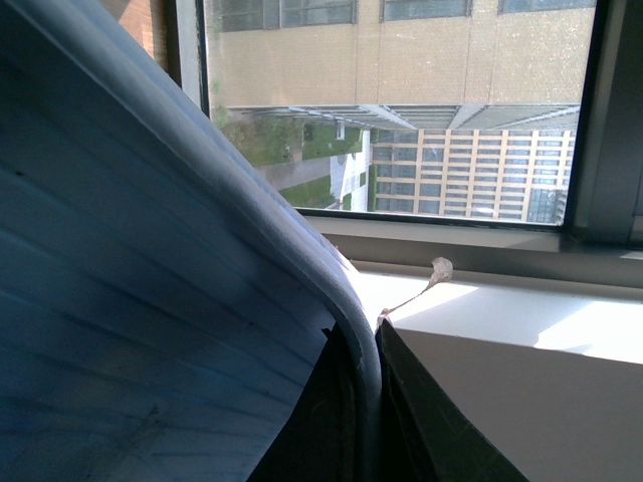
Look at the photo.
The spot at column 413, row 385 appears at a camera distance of 3 in.
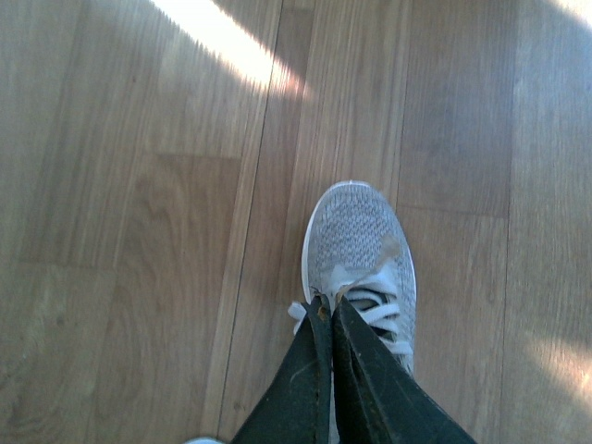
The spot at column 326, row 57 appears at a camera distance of 15 in.
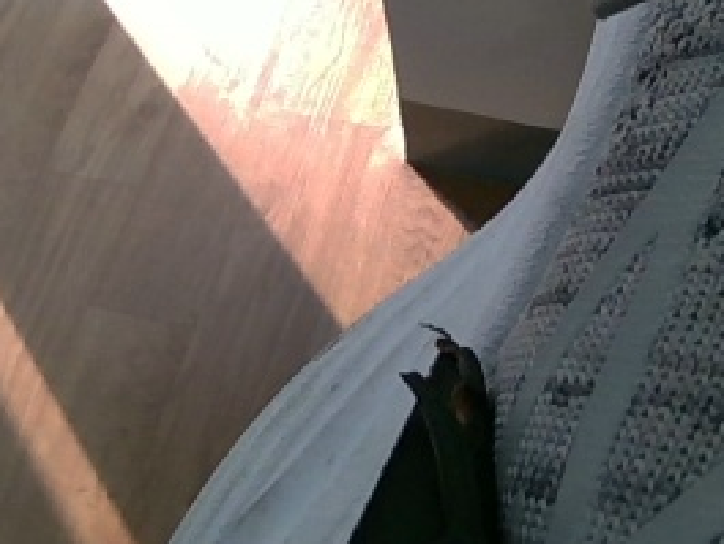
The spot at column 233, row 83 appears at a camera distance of 40 in.
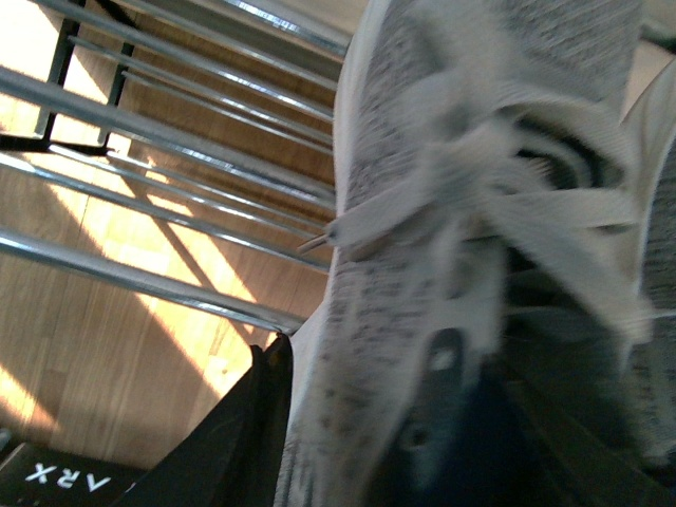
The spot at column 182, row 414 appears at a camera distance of 27 in.
